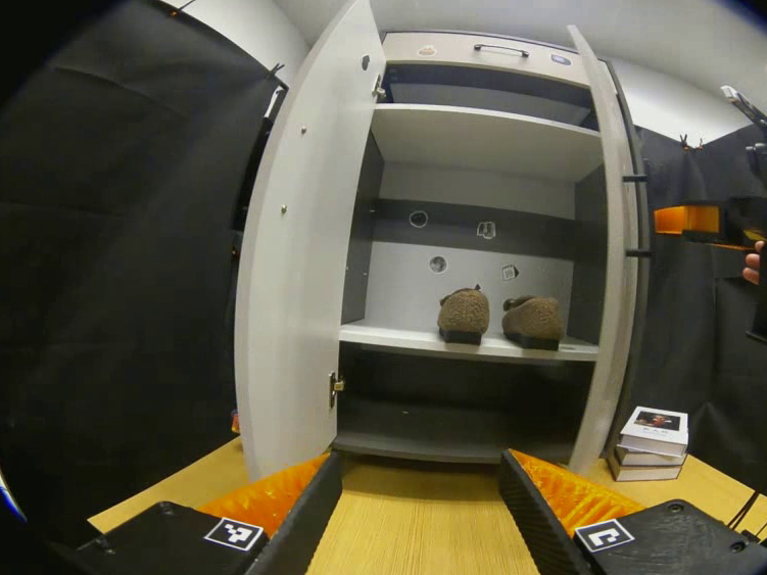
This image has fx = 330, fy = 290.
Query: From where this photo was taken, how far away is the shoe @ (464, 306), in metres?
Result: Roughly 0.467 metres.
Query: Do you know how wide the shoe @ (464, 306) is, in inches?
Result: Somewhere near 2.9 inches.
